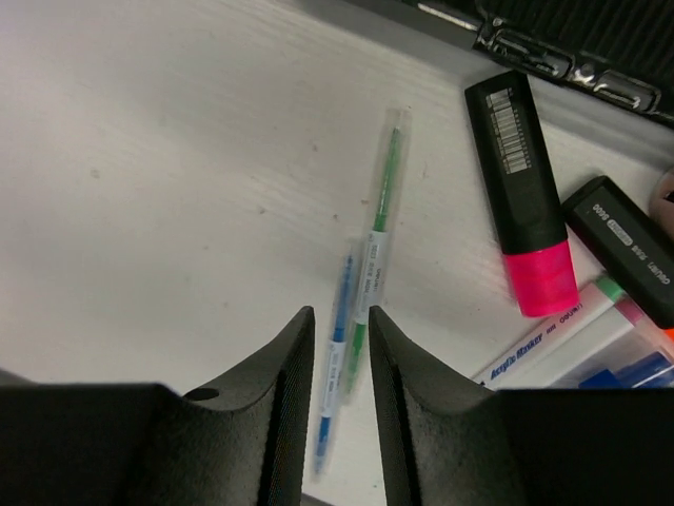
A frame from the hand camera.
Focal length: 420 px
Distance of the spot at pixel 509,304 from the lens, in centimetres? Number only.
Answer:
20.1
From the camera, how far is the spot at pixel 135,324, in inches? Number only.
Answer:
9.1
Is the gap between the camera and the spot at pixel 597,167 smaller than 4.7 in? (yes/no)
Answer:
No.
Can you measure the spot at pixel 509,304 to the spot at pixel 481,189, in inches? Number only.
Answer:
2.3
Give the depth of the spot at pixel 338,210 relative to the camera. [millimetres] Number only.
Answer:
195
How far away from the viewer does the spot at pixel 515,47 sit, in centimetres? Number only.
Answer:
12.4
